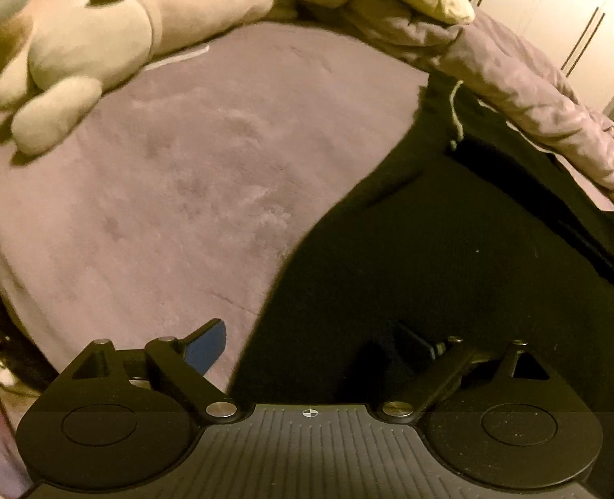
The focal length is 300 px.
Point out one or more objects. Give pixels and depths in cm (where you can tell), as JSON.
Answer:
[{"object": "pale drawstring", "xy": [459, 128], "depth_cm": 29.2}, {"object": "purple bedspread", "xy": [180, 194], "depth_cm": 20.7}, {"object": "black garment", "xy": [448, 266], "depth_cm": 19.7}, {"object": "rumpled purple duvet", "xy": [528, 94], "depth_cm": 45.8}, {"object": "cream plush toy", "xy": [80, 54]}]

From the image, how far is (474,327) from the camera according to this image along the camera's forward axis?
0.173 meters

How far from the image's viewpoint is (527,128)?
50.3 centimetres

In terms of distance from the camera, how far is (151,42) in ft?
0.801

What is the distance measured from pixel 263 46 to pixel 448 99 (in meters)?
0.288

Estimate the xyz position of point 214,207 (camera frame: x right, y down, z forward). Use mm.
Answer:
(-68, -31, 210)

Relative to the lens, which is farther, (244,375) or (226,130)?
(226,130)

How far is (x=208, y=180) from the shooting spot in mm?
218

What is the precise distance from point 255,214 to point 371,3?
0.575m

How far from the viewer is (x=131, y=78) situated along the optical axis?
0.856ft

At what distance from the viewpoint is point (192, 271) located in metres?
0.184

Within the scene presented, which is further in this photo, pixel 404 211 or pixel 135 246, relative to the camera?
pixel 404 211

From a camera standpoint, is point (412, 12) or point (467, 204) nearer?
point (467, 204)

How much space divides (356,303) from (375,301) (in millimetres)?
12

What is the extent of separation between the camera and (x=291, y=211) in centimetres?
22.2

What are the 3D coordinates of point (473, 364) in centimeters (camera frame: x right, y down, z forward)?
(5.2, 3.6, 7.8)

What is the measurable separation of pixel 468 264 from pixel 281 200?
151 millimetres

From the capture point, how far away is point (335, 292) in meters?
0.173
